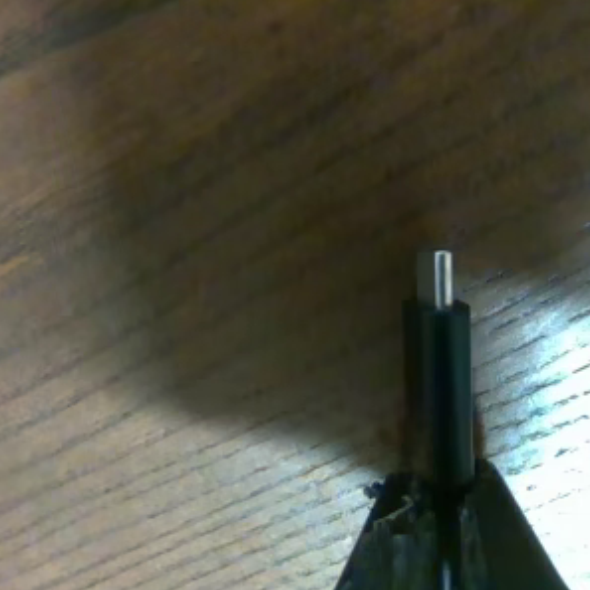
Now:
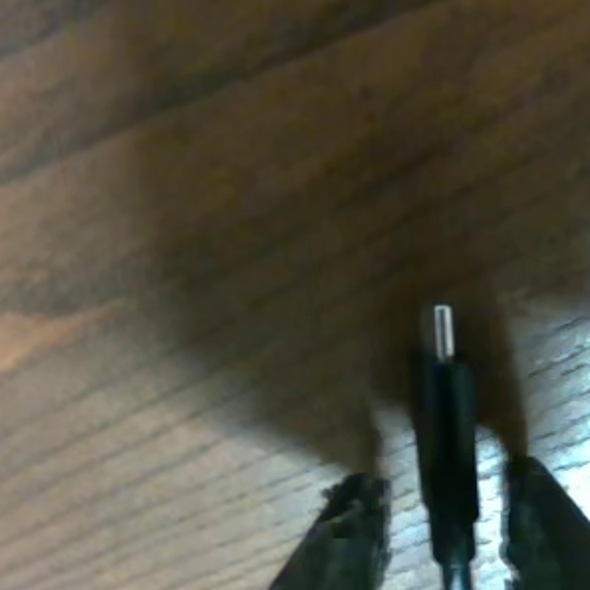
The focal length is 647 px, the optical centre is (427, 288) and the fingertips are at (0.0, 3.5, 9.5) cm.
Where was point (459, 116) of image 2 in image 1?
[376, 51]
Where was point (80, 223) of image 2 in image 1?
out of view
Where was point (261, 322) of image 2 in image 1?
[178, 279]
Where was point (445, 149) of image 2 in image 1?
[363, 88]
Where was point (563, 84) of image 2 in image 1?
[484, 15]
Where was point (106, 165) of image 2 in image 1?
out of view
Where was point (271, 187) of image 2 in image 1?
[180, 131]
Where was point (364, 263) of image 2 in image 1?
[284, 212]
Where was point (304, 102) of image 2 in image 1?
[210, 37]
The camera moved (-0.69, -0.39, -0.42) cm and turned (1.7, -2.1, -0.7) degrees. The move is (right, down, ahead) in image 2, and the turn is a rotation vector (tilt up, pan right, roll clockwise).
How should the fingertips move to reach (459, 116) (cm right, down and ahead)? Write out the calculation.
In image 1: (376, 51)
Lens distortion: small
Without the rotation = (376, 51) rotated by (-1.7, 2.1, 0.7) degrees = (403, 73)
Disparity in x = 403 - 459 = -56 px
Pixels from centre = 403 - 427 = -24 px
Depth = (focal length * move right - pixels from centre * move ahead) / disparity = (647 * (-0.69) - (-24) * (-0.42)) / (-56) = (-446.43 - 10.08) / (-56) = -456.51 / (-56) = 8.2 cm
Right of the camera = (x - centre x) * depth / focal length = (459 - 427) * 8.2 / 647 = 0.4 cm
Down from the camera = (y - centre y) * depth / focal length = (116 - 288) * 8.2 / 647 = -2.2 cm
From the fingertips = (right, down, depth) - fingertips = (0.4, -2.2, 8.2) - (0.0, 3.5, 9.5) = (0.4, -5.7, -1.3) cm
Between the fingers? no
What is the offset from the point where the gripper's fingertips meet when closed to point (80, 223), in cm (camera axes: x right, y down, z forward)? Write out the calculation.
In image 1: out of view, so can't triangulate
Depth ~ 9.1 cm
Right of the camera = (x - centre x) * depth / focal length = (80 - 427) * 9.1 / 647 = -4.9 cm
Down from the camera = (y - centre y) * depth / focal length = (223 - 288) * 9.1 / 647 = -0.9 cm
From the fingertips = (right, down, depth) - fingertips = (-4.9, -0.9, 9.1) - (0.0, 3.5, 9.5) = (-4.9, -4.4, -0.4) cm
Between the fingers? no
